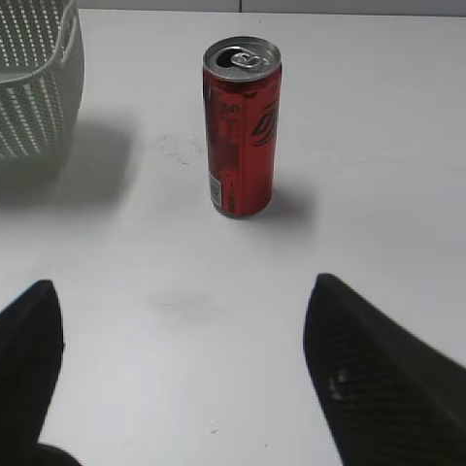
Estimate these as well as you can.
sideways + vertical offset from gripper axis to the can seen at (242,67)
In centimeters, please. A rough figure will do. 4 cm to the right and 3 cm up
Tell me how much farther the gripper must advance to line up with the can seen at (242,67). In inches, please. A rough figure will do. ~9 in
